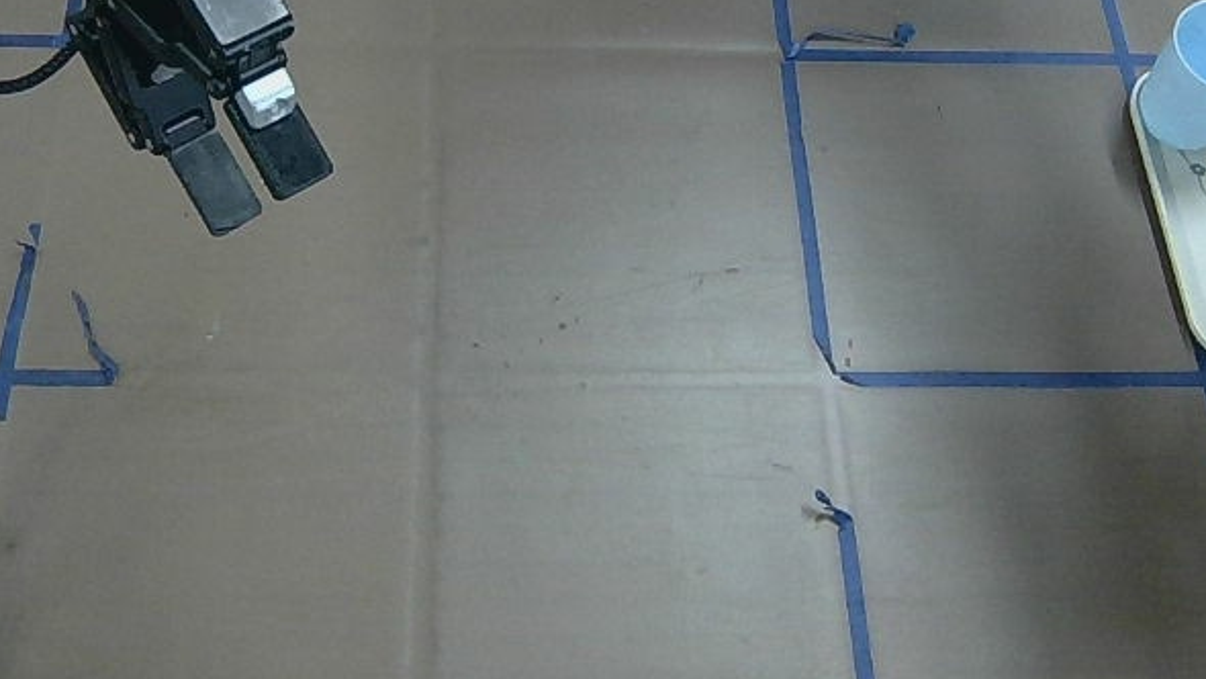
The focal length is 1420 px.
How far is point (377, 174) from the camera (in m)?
0.922
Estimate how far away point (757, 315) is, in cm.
88.4
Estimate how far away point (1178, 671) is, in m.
0.792
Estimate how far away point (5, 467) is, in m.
0.814
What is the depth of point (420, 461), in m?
0.828
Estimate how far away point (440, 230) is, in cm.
90.2
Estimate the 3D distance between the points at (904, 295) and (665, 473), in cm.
19.7
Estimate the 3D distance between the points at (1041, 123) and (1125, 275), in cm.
12.0
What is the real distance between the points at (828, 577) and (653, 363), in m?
0.160
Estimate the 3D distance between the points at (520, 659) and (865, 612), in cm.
19.6
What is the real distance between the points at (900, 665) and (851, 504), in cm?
9.2
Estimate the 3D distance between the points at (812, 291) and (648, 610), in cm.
22.6
